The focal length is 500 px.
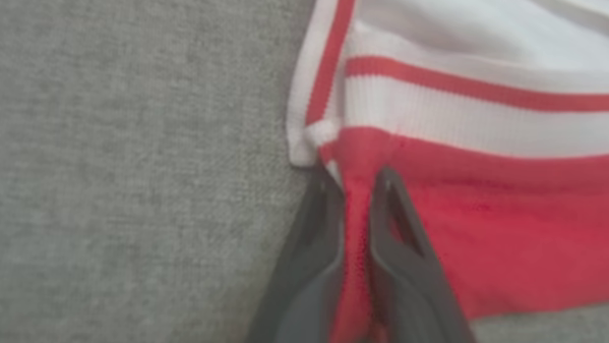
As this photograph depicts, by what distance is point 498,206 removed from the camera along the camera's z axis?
0.329 feet

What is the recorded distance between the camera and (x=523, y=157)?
0.10 m

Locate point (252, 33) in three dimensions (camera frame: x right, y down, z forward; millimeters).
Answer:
(-10, -28, 103)

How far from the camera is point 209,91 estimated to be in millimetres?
96

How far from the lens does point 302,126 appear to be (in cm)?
9.7

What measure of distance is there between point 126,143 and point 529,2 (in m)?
0.09

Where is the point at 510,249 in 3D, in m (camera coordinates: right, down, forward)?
(0.041, 0.016, 0.095)

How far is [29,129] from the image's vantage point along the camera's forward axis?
87 mm

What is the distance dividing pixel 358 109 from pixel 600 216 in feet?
0.20

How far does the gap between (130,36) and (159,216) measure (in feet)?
0.12

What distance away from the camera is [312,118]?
0.320ft

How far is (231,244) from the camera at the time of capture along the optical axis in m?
0.09

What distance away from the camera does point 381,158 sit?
93mm

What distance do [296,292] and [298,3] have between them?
6.4 centimetres

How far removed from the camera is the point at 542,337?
9.7 centimetres

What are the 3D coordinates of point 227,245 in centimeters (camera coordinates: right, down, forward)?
(-1.3, 1.3, 8.8)
